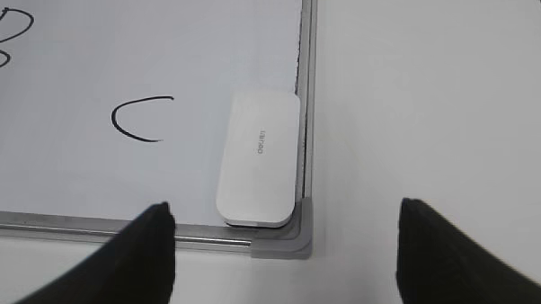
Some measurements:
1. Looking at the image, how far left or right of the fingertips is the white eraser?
Left 2.0 centimetres.
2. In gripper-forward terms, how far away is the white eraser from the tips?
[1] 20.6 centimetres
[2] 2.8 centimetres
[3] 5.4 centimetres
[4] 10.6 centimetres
1
